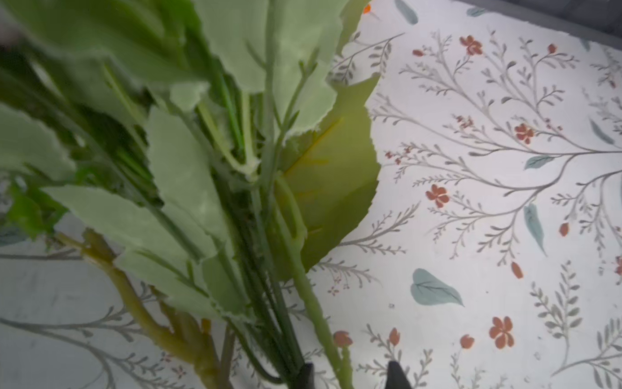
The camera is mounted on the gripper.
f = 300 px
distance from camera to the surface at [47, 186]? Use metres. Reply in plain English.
In this image, the depth of the surface at [47, 186] is roughly 0.088m.
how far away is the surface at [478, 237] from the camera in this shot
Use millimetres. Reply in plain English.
The distance between the lens and the surface at [478, 237] is 173mm.
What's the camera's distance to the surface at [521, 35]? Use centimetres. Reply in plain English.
The range from the camera to the surface at [521, 35] is 23.5cm.
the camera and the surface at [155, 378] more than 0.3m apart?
no
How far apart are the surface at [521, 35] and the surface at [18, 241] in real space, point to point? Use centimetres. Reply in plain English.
The 3D distance between the surface at [521, 35] and the surface at [18, 241] comes to 34.6cm.
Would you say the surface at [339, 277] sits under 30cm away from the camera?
yes
